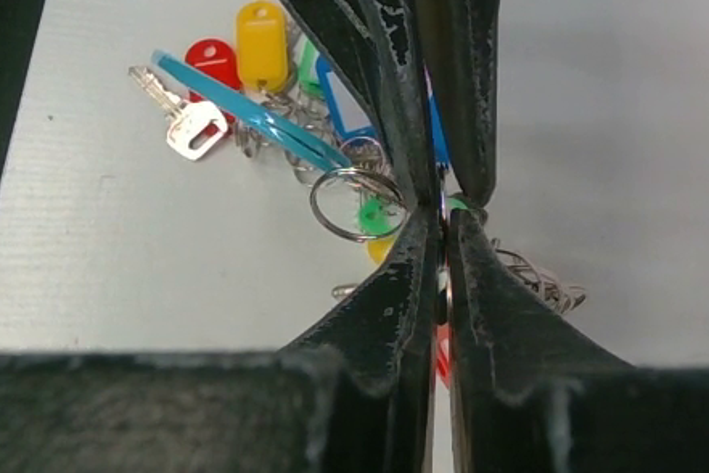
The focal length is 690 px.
**Question:** If this photo were flipped left-to-right, on which side would the key near 192,116 appear, left or right? Return JSON.
**Answer:** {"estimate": "right"}

**Question:** Scanning the photo from top to bottom, do you reach the yellow tag near 262,41 before the key near 192,116? Return JSON.
**Answer:** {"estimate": "yes"}

